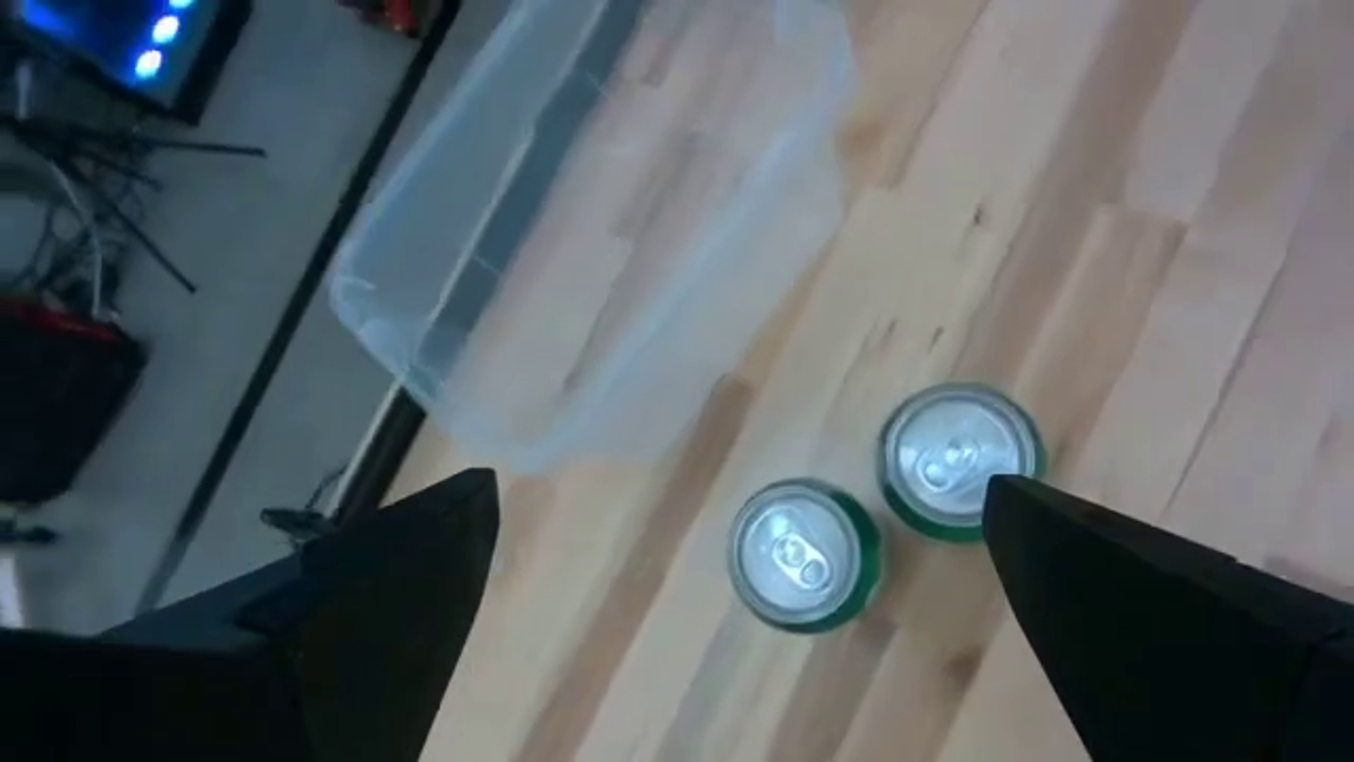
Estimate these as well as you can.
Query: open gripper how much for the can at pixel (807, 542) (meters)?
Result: 0.062 m
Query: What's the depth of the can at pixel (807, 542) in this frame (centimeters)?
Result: 27.5 cm
